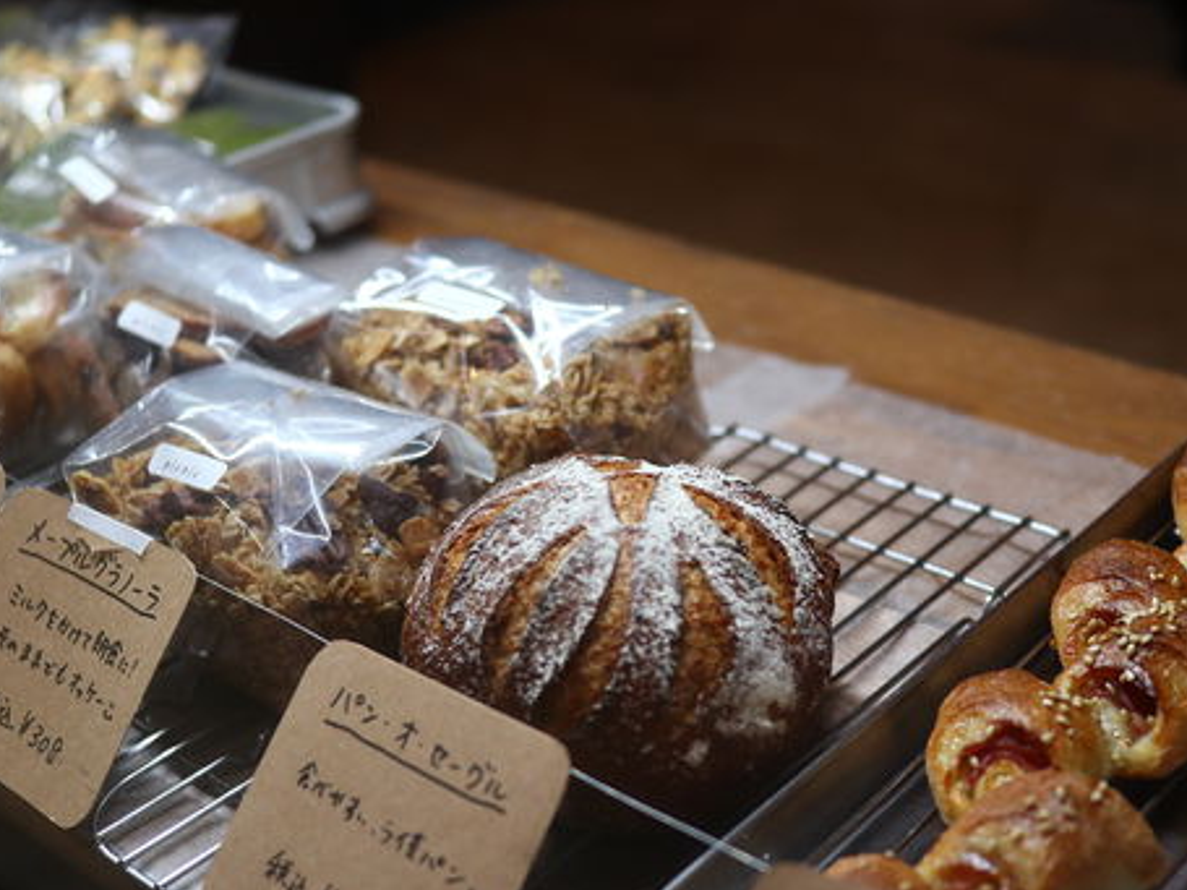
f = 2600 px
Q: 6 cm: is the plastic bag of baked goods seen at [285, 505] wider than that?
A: yes
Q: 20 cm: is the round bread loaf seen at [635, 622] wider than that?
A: no
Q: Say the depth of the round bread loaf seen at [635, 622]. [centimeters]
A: 75.5
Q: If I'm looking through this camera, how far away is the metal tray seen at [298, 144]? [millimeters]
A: 1198
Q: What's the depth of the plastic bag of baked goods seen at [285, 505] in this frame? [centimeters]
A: 84.7
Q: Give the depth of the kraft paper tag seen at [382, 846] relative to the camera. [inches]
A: 27.9
